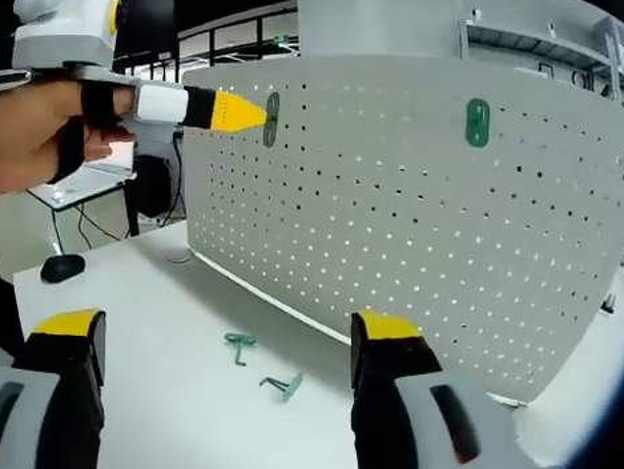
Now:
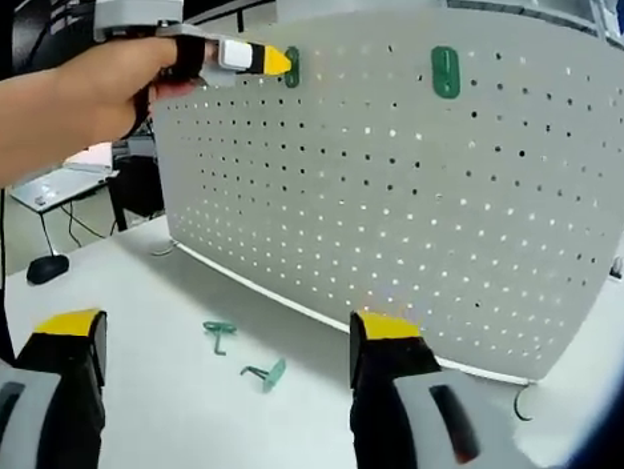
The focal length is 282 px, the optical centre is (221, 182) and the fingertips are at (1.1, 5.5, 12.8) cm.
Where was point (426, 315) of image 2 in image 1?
[434, 337]
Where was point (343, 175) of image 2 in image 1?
[355, 200]
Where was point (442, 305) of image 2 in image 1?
[449, 330]
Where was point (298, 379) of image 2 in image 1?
[315, 392]
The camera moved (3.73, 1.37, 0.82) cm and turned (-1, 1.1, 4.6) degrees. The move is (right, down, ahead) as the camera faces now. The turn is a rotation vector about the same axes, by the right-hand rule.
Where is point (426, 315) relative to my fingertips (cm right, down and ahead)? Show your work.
In image 1: (434, 337)
Lens distortion: too large to triangulate
Depth by eye ≈ 22.3 cm
Right of the camera ≈ 22.5 cm
Down from the camera ≈ 14.5 cm
Offset = (right, down, depth) - fingertips = (22.5, 14.5, 22.3) - (1.1, 5.5, 12.8) = (21.4, 9.0, 9.5) cm
Between the fingers? no
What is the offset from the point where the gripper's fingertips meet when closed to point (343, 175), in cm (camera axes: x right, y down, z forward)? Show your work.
In image 1: (355, 200)
Lens distortion: too large to triangulate
Depth by eye ≈ 27.2 cm
Right of the camera ≈ 12.6 cm
Down from the camera ≈ -0.8 cm
Offset = (right, down, depth) - fingertips = (12.6, -0.8, 27.2) - (1.1, 5.5, 12.8) = (11.5, -6.3, 14.4) cm
Between the fingers? no
